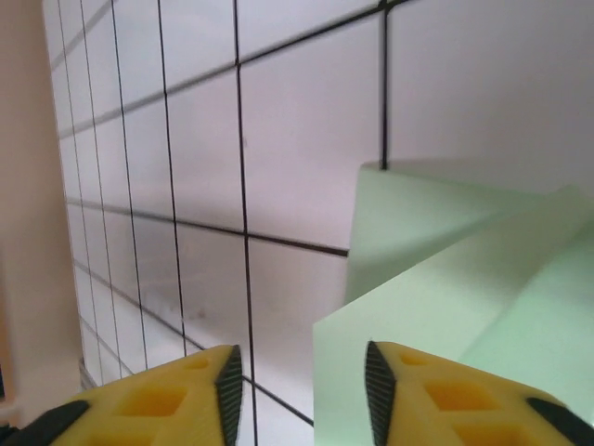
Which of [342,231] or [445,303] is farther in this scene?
[342,231]

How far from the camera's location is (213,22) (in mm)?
225

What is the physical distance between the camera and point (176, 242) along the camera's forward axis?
0.991 ft

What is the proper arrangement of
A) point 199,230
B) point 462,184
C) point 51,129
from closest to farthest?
point 462,184
point 199,230
point 51,129

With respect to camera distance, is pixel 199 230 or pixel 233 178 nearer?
pixel 233 178

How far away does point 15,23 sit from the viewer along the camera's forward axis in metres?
0.56

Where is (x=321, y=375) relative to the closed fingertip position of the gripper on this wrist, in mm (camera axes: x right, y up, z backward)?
(11, -44, -100)

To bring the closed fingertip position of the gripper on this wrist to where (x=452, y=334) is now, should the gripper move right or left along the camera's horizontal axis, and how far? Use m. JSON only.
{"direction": "right", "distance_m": 0.056}

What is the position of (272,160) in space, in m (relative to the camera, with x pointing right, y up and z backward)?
(-0.013, 0.036, -0.200)

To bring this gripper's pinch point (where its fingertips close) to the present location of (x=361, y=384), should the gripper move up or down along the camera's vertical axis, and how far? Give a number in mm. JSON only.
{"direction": "down", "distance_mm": 40}

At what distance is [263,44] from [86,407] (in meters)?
0.18

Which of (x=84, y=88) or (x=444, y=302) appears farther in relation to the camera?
(x=84, y=88)

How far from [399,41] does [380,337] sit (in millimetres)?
122

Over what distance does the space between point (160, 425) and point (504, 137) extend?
122mm

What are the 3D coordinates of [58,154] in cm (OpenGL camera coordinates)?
(-39.8, 12.0, -60.6)

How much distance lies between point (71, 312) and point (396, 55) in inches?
27.65

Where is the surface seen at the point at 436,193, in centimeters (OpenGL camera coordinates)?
(5.2, 1.2, -13.5)

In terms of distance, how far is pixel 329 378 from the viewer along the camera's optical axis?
18.9 cm

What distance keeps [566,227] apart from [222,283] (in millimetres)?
203

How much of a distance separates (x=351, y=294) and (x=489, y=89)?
0.10 metres

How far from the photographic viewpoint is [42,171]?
0.60m

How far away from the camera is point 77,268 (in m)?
0.60

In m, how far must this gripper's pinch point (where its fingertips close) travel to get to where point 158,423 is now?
0.04

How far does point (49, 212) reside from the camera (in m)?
0.61

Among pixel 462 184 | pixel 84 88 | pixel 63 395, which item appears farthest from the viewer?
pixel 63 395

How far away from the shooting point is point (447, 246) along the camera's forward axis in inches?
5.29

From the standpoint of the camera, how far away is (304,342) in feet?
0.66
